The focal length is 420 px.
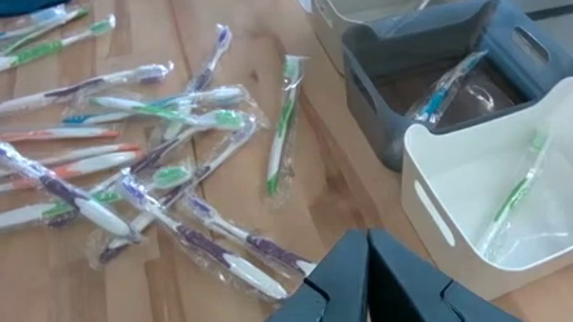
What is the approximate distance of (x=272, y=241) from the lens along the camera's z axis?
14.13 inches

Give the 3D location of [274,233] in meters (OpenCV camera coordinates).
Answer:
(-0.009, 0.063, 0.365)

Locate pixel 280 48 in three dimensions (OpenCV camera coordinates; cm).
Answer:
(-0.6, -13.8, 52.8)

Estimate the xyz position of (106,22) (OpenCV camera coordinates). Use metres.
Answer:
(-0.228, -0.177, 0.574)

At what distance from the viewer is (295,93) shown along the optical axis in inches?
18.55

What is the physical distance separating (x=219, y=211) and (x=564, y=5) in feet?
7.639

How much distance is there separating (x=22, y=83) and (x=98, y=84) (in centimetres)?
8.9

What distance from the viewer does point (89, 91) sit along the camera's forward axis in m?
0.491

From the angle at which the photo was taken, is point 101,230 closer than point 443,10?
Yes

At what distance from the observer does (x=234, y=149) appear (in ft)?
1.398

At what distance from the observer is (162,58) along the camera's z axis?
0.526 meters

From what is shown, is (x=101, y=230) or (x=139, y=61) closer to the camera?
(x=101, y=230)

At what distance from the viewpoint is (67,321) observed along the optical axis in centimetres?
33.2

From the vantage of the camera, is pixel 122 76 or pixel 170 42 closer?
pixel 122 76

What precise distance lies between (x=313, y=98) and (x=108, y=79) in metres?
0.233

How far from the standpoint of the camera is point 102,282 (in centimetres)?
34.9

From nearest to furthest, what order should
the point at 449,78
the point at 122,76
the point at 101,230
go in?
the point at 101,230 < the point at 449,78 < the point at 122,76

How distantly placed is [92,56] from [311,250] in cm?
37.1

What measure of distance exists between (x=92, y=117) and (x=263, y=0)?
0.279 metres

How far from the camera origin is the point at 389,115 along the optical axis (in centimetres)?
35.4

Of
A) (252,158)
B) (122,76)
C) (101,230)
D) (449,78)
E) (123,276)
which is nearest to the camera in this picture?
(123,276)

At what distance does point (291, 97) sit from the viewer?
466 millimetres

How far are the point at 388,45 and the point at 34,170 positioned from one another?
364 mm
